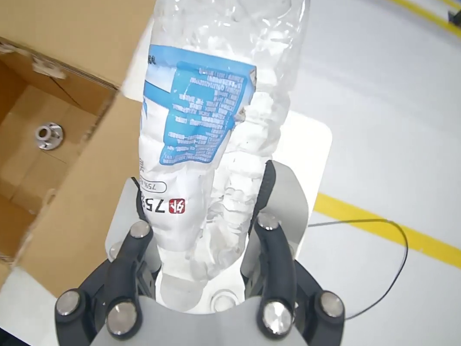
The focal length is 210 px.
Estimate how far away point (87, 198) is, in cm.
21.7
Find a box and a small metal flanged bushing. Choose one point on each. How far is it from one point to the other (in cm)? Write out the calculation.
Box: pixel (49, 37), depth ≈ 25.9 cm
Small metal flanged bushing: pixel (49, 135), depth ≈ 39.4 cm
Gap in the image plane ≈ 14.9 cm
Depth gap = 39.4 − 25.9 = 13.5 cm
Distance = √(gap in the image plane² + depth gap²) = √(14.9² + 13.5²) = 20.1 cm
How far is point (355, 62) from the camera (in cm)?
120.5
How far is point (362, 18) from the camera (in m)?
1.282
